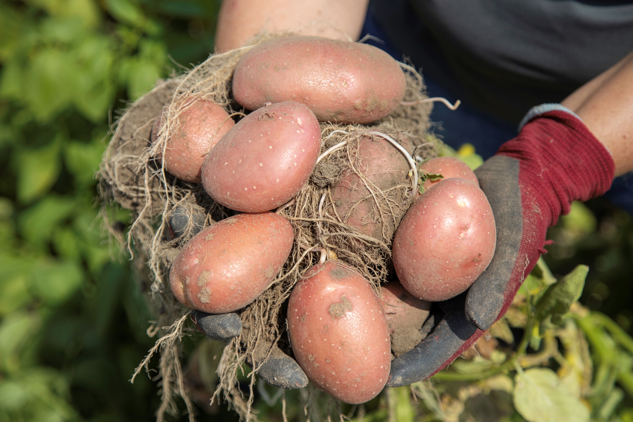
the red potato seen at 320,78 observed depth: 12 in
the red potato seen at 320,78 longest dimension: 4 in
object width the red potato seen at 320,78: 2 in
